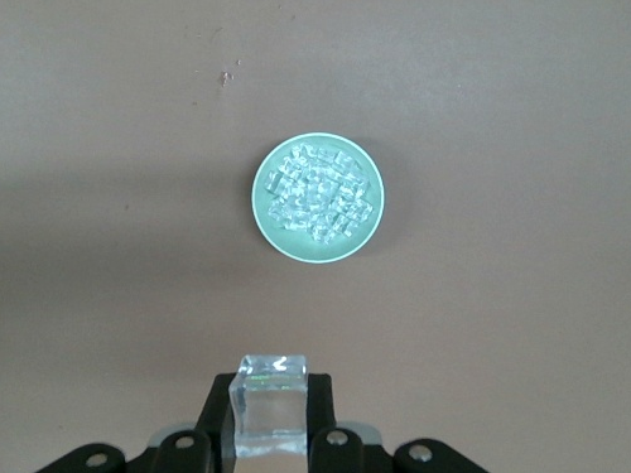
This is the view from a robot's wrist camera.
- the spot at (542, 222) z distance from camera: 55.0 cm
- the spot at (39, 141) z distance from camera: 53.1 cm
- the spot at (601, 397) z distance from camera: 60.3 cm
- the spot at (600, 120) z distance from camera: 52.2 cm
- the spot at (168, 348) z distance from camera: 59.1 cm
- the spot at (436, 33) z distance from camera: 50.2 cm
